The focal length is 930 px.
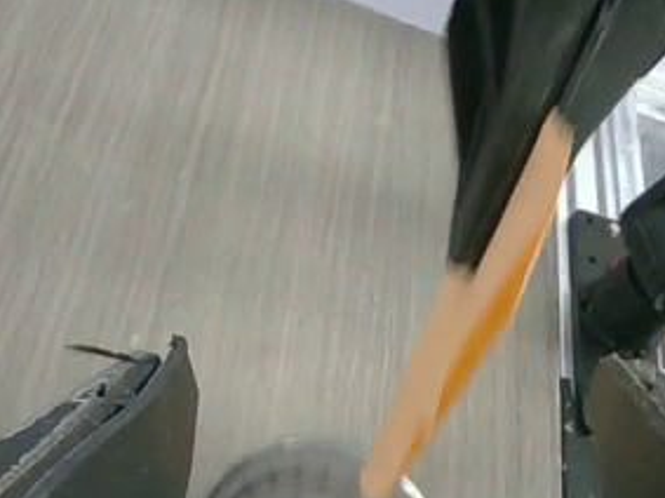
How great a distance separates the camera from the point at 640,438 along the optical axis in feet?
0.368

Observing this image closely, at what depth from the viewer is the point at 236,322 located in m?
0.591

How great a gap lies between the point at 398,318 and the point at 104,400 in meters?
0.521

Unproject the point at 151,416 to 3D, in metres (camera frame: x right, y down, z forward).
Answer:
(-0.024, 0.022, 0.125)

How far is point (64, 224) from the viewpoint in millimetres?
590

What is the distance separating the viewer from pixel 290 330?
0.600m

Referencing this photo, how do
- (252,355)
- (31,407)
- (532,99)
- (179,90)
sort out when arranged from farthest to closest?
(179,90), (252,355), (31,407), (532,99)

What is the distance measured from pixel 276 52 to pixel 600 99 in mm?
550

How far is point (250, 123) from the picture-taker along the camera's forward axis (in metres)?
0.687

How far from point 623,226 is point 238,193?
0.265 meters

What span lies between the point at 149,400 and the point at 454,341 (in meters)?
0.110

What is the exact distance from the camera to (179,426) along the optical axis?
0.472ft

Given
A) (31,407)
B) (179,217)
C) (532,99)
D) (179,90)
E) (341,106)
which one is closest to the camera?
(532,99)

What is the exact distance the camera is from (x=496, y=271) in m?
0.218

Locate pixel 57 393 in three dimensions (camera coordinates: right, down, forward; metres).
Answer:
(-0.152, 0.081, 0.528)

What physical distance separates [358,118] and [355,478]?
0.401m

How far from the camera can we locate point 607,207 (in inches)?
30.18

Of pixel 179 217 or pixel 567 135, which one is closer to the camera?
pixel 567 135

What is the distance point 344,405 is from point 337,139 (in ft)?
0.723

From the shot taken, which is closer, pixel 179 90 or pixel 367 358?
pixel 367 358

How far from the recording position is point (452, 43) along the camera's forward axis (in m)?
0.263

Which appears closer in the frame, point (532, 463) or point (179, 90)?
point (532, 463)

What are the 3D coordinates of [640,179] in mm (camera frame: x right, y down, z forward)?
(273, -62, 800)
